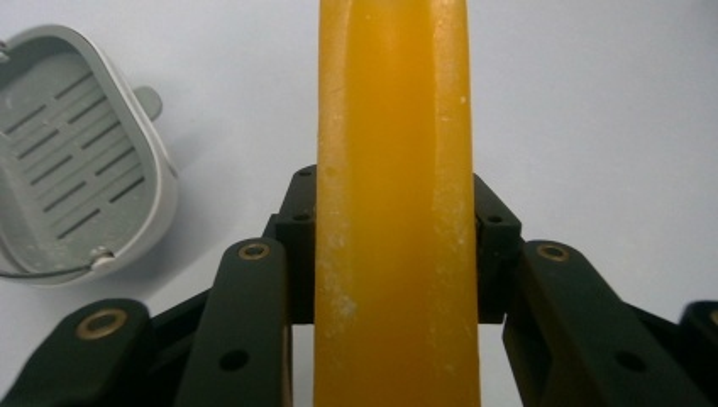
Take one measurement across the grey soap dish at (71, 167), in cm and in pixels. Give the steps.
Real span ≈ 11.4 cm
Opposite edges: (88, 41), (88, 280)
Apparent span = 280 − 41 = 239 px
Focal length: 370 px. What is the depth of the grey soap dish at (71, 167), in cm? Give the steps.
Distance from the camera = focal length × real span ÷ apparent span = 370 × 11.4 ÷ 239 = 17.6 cm
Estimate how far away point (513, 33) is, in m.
0.276
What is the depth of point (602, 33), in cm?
28.6
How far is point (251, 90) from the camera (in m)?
0.240
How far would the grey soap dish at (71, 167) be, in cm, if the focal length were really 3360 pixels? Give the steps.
Distance from the camera = focal length × real span ÷ apparent span = 3360 × 11.4 ÷ 239 = 160.3 cm
